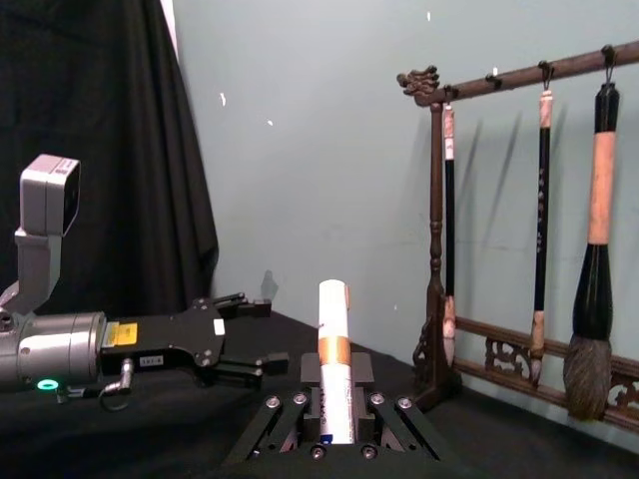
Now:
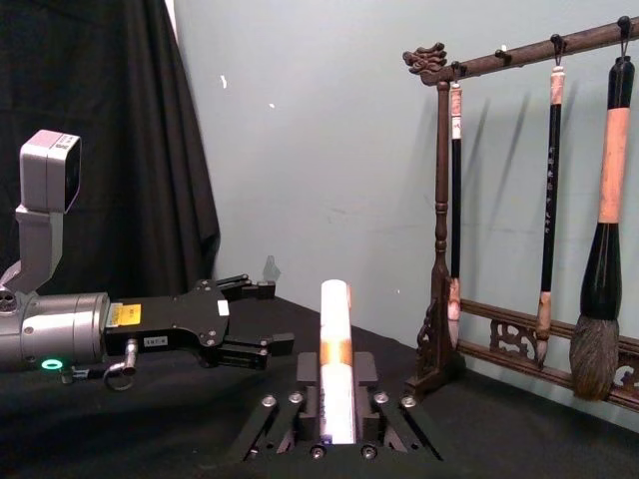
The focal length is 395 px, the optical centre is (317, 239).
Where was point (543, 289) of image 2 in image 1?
[536, 308]
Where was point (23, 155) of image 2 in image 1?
[23, 180]
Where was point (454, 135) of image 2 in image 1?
[447, 155]
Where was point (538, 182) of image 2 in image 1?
[530, 201]
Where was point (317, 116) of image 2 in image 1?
[314, 134]
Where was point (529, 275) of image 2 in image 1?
[522, 294]
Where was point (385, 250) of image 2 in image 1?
[382, 267]
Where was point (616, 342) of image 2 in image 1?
[609, 362]
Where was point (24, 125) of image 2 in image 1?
[26, 141]
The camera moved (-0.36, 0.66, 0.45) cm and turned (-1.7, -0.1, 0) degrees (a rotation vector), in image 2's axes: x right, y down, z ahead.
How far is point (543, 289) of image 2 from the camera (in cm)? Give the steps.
Match in image 1: (536, 308)
Lens distortion: small
Corrected for the turn = (536, 308) rotated by (1.7, 0.1, 0) degrees = (536, 296)
Parallax in x = 536 - 543 = -7 px, too small to triangulate
Depth ~ 32.8 cm
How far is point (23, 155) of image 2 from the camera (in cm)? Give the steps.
Match in image 1: (23, 180)
Lens distortion: small
Corrected for the turn = (23, 180) rotated by (1.7, 0.1, 0) degrees = (23, 168)
Parallax in y = 168 - 155 = 13 px
Pixels from centre = 168 - 239 = -71 px
Depth = (focal length * move down - pixels from centre * move ahead) / parallax = (395 * 0.66 - (-71) * 0.45) / 13 = (260.7 - (-31.95)) / 13 = 292.65 / 13 = 22.5 cm
